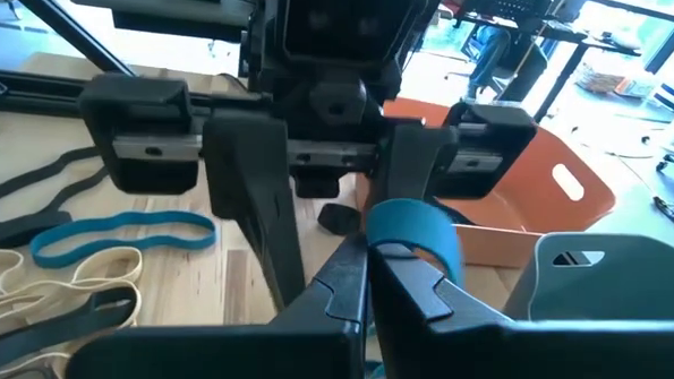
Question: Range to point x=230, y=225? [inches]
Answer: 15.8 inches

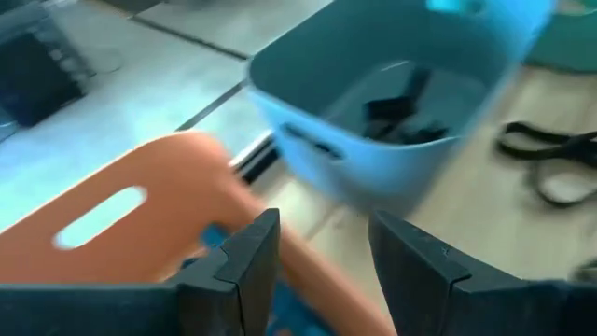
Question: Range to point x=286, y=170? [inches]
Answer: 13.3 inches

